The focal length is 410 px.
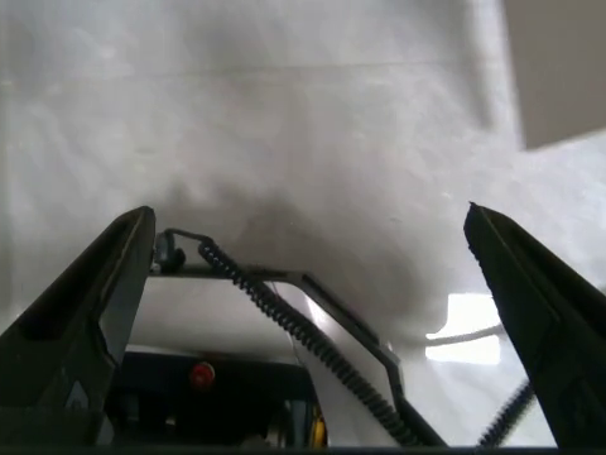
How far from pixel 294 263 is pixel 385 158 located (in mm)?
235

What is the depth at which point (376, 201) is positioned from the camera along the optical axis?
694mm

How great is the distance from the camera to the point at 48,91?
2.592ft

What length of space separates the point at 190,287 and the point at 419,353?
41.8 cm

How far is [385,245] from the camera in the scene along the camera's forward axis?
0.696m

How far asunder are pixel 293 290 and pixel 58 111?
646mm

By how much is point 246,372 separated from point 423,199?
0.393 m

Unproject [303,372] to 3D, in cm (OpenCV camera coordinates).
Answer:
(0.0, 16.6, 47.3)

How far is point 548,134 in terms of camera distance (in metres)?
0.480

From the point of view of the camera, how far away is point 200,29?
0.740m

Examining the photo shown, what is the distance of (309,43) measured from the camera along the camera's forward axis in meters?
0.710

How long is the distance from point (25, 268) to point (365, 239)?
0.688 m

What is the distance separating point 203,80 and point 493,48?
48.8 cm

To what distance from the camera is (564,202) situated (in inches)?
25.42

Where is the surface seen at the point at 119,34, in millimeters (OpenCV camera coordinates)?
(-351, -368, 765)

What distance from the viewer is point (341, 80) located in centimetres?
70.1

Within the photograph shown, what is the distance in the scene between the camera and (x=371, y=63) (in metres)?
0.692

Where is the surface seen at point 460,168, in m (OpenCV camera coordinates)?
(0.250, -0.094, 0.669)
